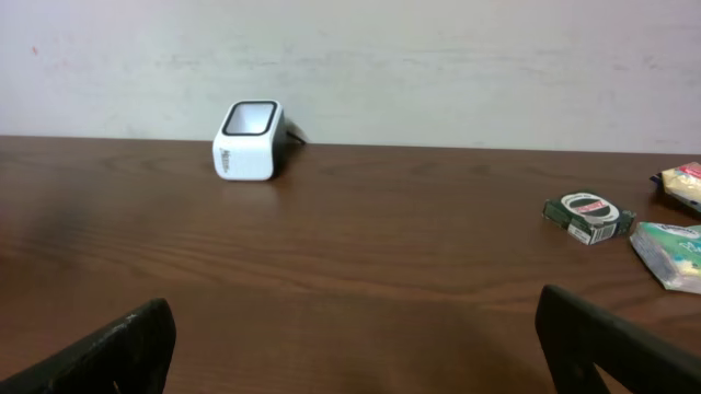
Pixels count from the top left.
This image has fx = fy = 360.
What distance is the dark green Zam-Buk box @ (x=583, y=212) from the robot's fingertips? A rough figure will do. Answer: 393 millimeters.
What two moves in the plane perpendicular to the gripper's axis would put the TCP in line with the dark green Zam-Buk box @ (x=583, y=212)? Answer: Right by 258 millimeters, down by 108 millimeters.
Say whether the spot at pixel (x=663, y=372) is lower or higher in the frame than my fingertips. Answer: Lower.
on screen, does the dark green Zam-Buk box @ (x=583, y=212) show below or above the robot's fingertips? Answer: Above.
